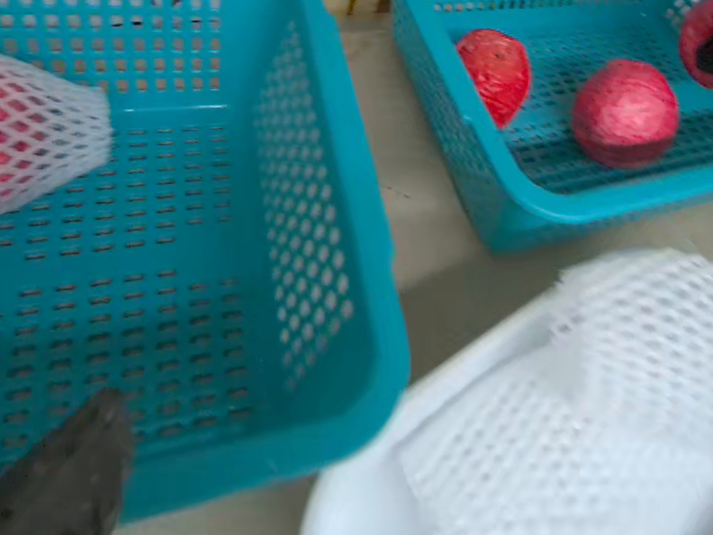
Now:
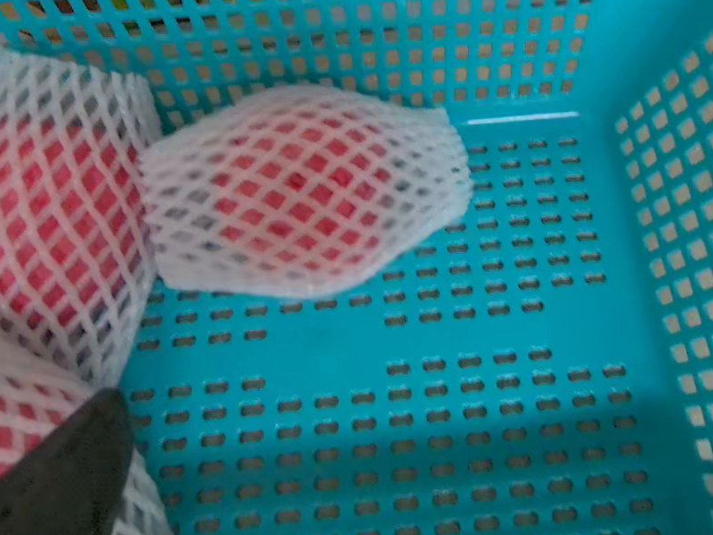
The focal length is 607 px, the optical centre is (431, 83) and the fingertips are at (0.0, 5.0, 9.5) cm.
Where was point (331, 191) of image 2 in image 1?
out of view
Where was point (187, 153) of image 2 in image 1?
out of view
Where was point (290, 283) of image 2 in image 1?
out of view
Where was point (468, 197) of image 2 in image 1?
[108, 154]
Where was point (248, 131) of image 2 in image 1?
out of view
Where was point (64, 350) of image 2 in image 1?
out of view
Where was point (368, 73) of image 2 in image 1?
[32, 55]
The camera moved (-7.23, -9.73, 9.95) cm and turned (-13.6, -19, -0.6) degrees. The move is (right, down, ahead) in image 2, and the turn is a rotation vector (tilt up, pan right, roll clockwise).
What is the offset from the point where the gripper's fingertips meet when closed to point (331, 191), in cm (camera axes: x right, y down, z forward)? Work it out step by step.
In image 1: out of view, so can't triangulate
Estimated depth ≈ 23.4 cm
Right of the camera ≈ -3.9 cm
Down from the camera ≈ 3.9 cm
Offset = (right, down, depth) − fingertips = (-3.9, 3.9, 23.4) − (0.0, 5.0, 9.5) = (-3.9, -1.1, 13.9) cm
Between the fingers? no
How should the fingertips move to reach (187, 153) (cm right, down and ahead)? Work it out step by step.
In image 1: out of view, so can't triangulate
Estimated depth ≈ 23.0 cm
Right of the camera ≈ -9.2 cm
Down from the camera ≈ 2.5 cm
Offset = (right, down, depth) − fingertips = (-9.2, 2.5, 23.0) − (0.0, 5.0, 9.5) = (-9.2, -2.5, 13.5) cm
Between the fingers? no
